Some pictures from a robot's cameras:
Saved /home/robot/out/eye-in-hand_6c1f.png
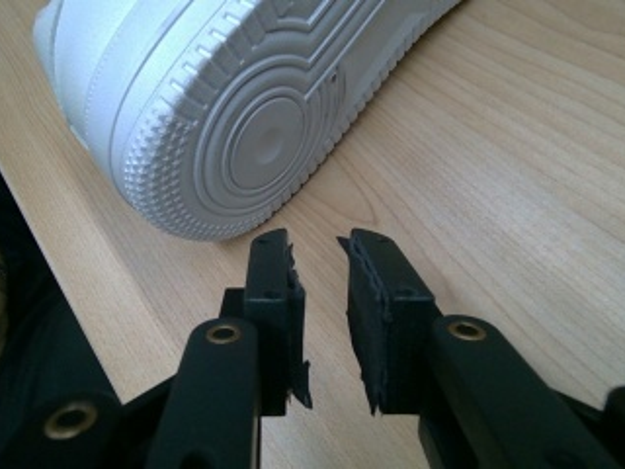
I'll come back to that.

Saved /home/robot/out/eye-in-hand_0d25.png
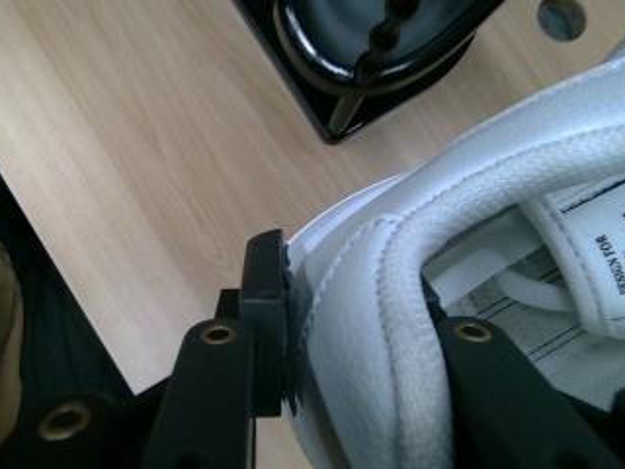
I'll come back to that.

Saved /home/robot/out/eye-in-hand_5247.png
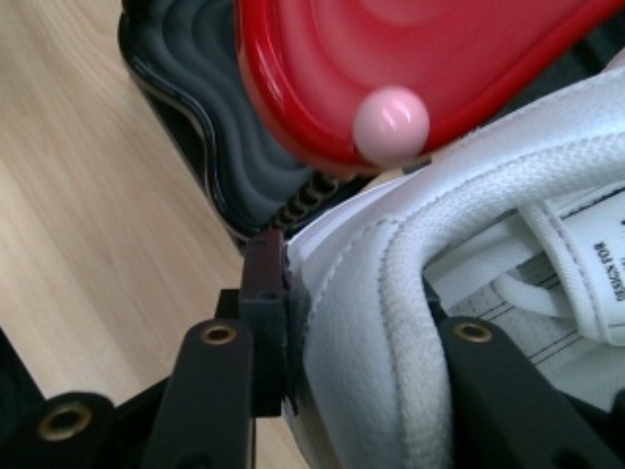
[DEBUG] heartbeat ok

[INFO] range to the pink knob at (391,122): 7 in
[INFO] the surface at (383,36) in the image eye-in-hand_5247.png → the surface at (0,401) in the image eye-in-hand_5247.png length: 21 in
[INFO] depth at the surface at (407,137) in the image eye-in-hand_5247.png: 7 in
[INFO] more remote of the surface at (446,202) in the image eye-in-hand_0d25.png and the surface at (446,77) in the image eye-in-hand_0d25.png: the surface at (446,77) in the image eye-in-hand_0d25.png
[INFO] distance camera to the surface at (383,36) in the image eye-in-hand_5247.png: 8 in
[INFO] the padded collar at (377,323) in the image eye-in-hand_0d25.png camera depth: 3 in
